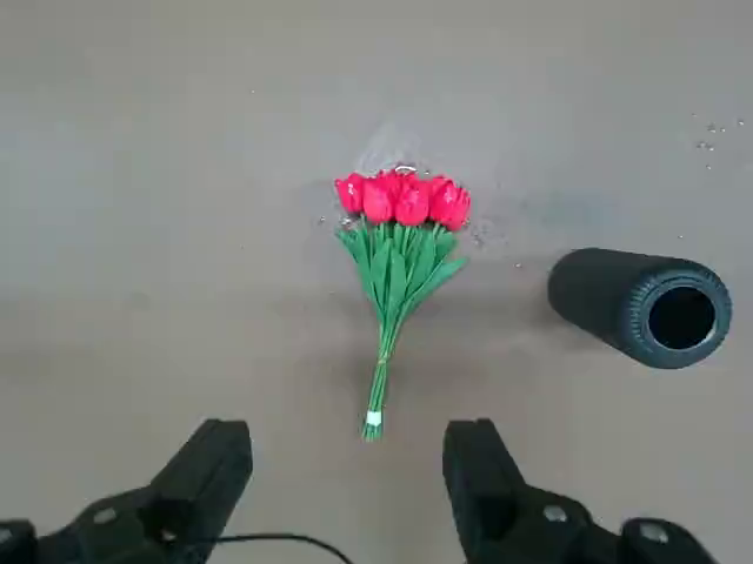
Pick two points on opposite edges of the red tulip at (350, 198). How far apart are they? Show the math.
Physical span ~ 4.3 cm
Edges: (350, 175), (350, 213)
Apparent span = 213 - 175 = 38 px
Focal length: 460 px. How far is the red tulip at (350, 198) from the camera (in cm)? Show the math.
Depth = focal length * physical span / apparent span = 460 * 4.3 / 38 = 52.1 cm
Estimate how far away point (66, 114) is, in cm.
55.2
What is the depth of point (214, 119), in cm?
54.7
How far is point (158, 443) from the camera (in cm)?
60.7
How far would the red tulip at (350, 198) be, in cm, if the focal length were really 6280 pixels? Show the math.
Depth = focal length * physical span / apparent span = 6280 * 4.3 / 38 = 710.6 cm
